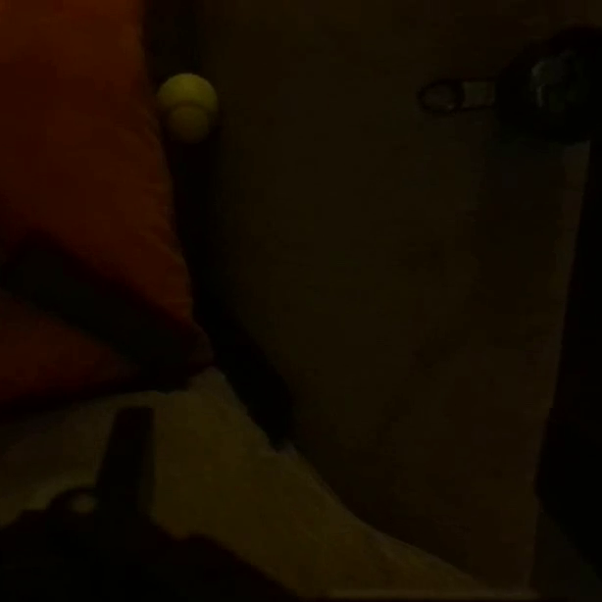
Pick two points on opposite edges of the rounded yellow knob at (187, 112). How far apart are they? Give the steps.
Real size: about 6.5 cm
Edges: (187, 73), (187, 143)
Size in the image = 143 - 73 = 70 px
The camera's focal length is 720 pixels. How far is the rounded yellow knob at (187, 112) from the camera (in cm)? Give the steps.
Depth = focal length * real size / size in the image = 720 * 6.5 / 70 = 66.9 cm
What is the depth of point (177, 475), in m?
0.567
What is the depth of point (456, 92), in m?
0.489
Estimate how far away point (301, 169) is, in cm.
60.5
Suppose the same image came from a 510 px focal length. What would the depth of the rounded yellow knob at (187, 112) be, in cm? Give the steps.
Depth = focal length * real size / size in the image = 510 * 6.5 / 70 = 47.4 cm
